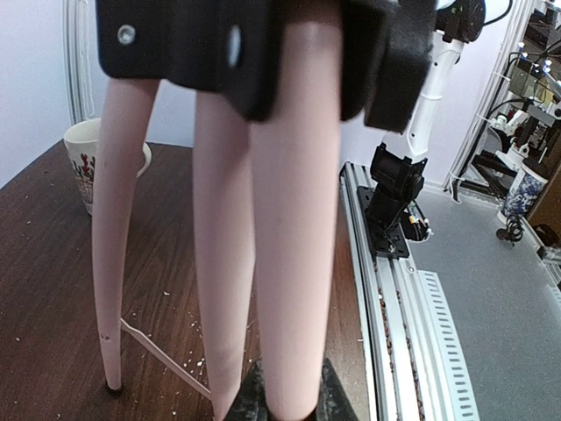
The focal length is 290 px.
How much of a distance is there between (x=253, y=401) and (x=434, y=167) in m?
0.739

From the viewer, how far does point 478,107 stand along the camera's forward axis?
56.8 centimetres

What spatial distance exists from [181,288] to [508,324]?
19.78 inches

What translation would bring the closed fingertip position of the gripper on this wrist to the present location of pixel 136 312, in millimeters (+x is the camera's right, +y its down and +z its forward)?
(-179, 57, 209)

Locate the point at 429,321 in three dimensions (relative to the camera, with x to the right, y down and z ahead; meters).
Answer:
(0.197, 0.143, 0.363)

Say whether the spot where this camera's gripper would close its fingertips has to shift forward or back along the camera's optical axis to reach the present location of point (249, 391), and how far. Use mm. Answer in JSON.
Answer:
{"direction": "back", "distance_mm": 23}

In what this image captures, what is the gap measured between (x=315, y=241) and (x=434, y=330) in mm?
392

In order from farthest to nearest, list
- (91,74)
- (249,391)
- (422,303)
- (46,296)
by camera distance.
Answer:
1. (91,74)
2. (422,303)
3. (46,296)
4. (249,391)

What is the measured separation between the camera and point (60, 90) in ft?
1.745

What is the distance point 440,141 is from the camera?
0.634 meters

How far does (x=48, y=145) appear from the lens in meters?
0.538

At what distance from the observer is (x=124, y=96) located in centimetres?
6.3

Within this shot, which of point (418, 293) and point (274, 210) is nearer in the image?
point (274, 210)

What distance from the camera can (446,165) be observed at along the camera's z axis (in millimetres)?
669

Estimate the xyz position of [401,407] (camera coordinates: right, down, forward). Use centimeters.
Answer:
(12.4, 20.8, 26.4)

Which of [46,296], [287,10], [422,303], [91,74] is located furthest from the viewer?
[91,74]

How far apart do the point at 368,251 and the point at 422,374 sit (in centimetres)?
21.3

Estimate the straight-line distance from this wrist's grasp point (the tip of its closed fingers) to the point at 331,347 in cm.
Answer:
24.9

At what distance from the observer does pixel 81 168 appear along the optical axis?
0.343m

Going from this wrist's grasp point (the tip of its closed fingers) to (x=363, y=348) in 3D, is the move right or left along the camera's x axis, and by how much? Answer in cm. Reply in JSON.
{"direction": "right", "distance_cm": 8.8}

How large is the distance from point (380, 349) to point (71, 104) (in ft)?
2.825

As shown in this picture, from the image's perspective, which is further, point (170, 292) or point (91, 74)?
point (91, 74)

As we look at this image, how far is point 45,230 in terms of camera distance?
359mm

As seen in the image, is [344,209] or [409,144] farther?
[344,209]

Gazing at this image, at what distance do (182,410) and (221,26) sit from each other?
11.90 inches

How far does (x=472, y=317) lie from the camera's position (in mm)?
377

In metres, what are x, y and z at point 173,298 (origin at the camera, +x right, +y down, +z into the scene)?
(-0.140, 0.096, 0.330)
